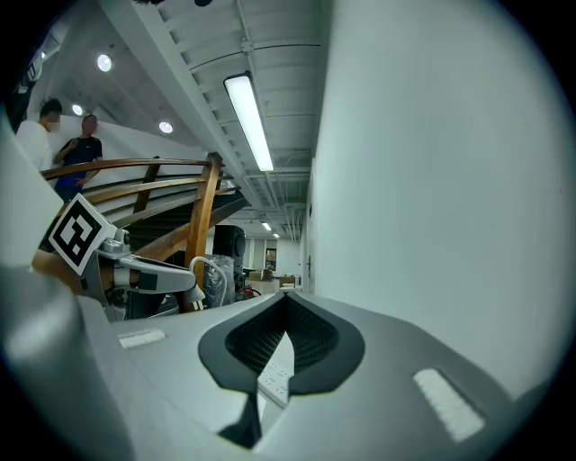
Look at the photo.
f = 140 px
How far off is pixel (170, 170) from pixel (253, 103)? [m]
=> 2.399 meters
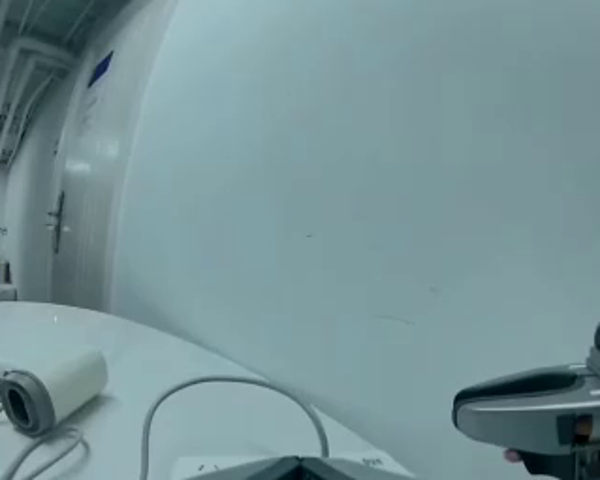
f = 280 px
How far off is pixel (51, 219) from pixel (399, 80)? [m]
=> 1.718 meters
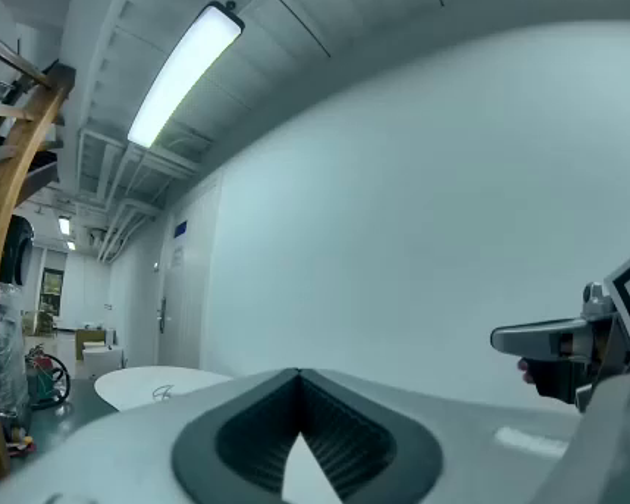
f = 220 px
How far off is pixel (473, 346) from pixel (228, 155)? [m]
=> 1.731 meters
